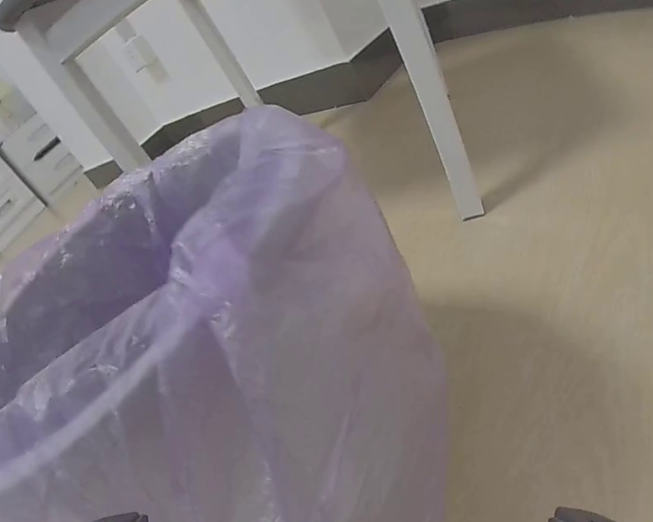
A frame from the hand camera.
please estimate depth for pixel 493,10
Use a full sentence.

The z-distance from the camera to pixel 493,10 is 867 millimeters.

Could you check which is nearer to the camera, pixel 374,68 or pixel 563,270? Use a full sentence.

For pixel 374,68 versus pixel 563,270, closer to the camera is pixel 563,270.

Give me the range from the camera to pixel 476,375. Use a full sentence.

Relative to the camera, pixel 476,375 sits at a depth of 326 millimeters.

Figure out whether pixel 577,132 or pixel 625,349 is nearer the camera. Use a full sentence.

Pixel 625,349 and pixel 577,132 differ in depth, and the closer of them is pixel 625,349.

